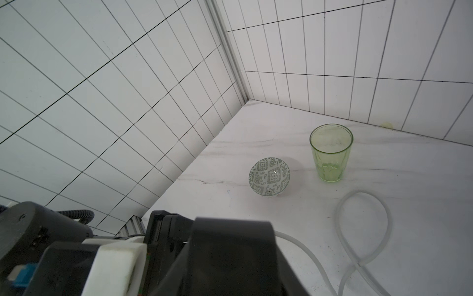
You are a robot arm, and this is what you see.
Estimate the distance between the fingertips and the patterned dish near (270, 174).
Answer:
441 mm
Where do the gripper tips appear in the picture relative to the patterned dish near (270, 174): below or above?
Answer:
below
